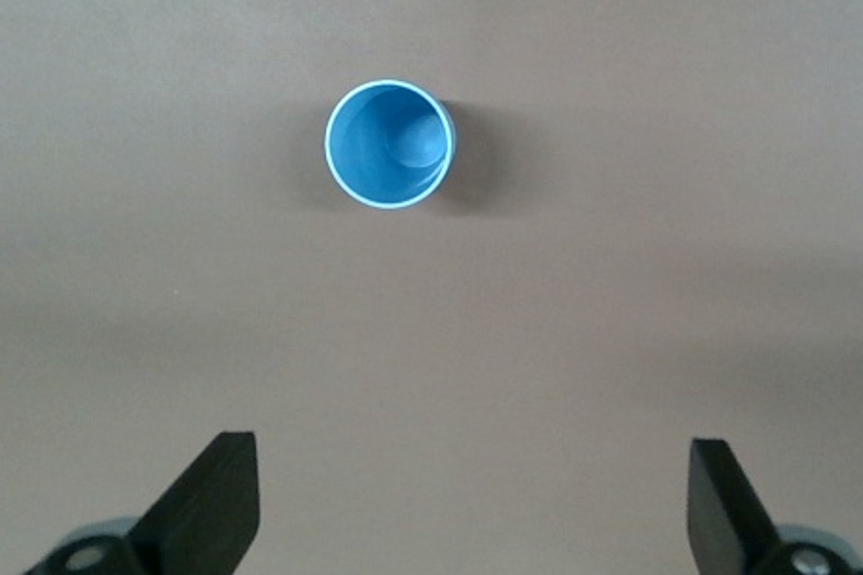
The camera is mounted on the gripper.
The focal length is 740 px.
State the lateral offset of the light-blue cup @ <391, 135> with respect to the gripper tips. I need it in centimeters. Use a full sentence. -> The left/right gap between the gripper fingers and the light-blue cup @ <391, 135> measures 8.8 cm to the left.
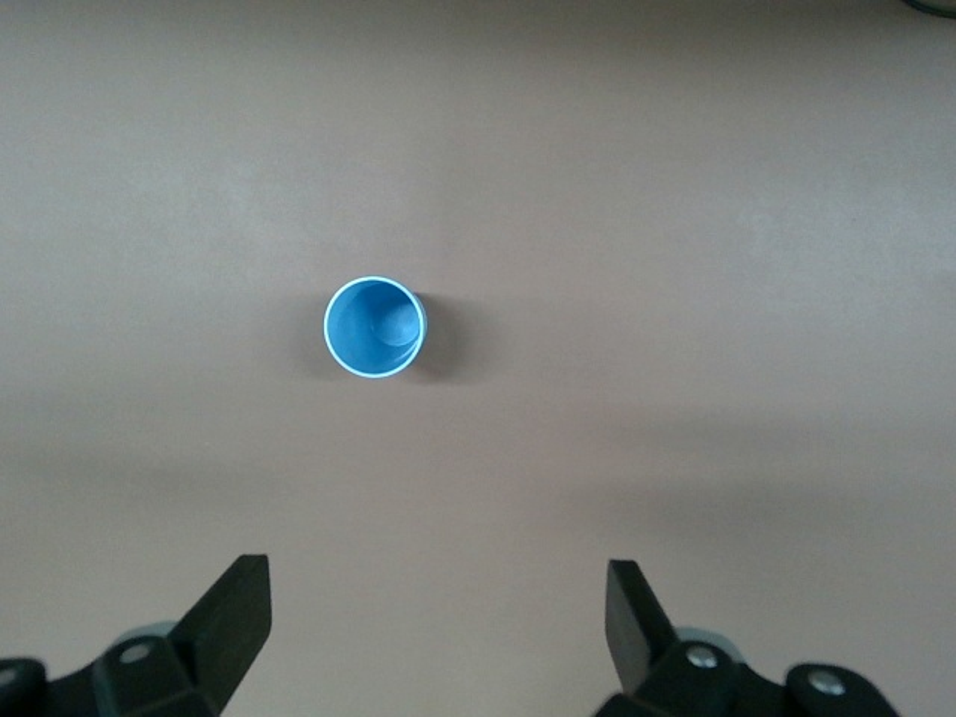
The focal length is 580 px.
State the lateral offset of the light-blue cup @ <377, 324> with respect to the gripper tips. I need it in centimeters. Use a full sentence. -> The left/right gap between the gripper fingers and the light-blue cup @ <377, 324> measures 8.5 cm to the left.
